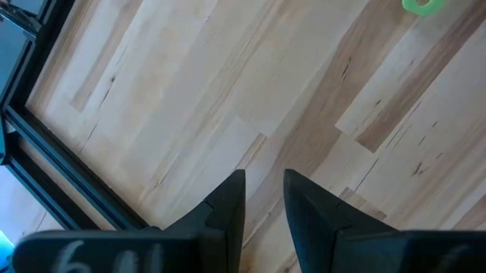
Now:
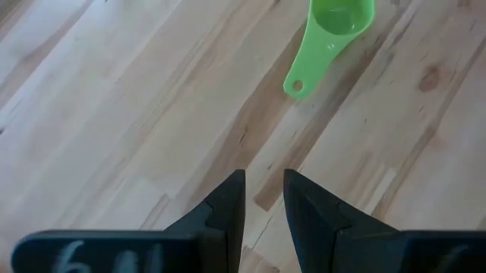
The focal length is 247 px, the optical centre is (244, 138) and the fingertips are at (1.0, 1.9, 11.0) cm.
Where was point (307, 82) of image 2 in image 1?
out of view
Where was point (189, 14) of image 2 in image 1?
out of view
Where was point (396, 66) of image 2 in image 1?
out of view
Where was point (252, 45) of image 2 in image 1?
out of view
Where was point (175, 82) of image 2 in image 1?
[267, 13]
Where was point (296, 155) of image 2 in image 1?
[412, 89]
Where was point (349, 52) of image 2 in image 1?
out of view
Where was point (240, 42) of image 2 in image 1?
out of view
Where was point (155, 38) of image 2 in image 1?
out of view
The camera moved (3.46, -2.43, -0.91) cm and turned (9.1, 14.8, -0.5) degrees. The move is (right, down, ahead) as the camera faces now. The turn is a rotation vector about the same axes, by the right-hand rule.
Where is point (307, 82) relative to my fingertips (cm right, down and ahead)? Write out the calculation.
In image 1: out of view, so can't triangulate
Depth ≈ 25.0 cm
Right of the camera = (x - centre x) · depth / focal length = (307 - 244) · 25.0 / 247 = 6.4 cm
Down from the camera = (y - centre y) · depth / focal length = (82 - 138) · 25.0 / 247 = -5.7 cm
From the fingertips = (right, down, depth) - fingertips = (6.4, -5.7, 25.0) - (1.0, 1.9, 11.0) = (5.4, -7.6, 14.0) cm
Is that point where the fingertips would close? no
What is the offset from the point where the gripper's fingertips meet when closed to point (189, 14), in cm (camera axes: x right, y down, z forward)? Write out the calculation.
In image 1: out of view, so can't triangulate
Depth ≈ 28.8 cm
Right of the camera ≈ -6.5 cm
Down from the camera ≈ -14.6 cm
From the fingertips = (right, down, depth) - fingertips = (-6.5, -14.6, 28.8) - (1.0, 1.9, 11.0) = (-7.5, -16.5, 17.8) cm
Is that point where the fingertips would close? no
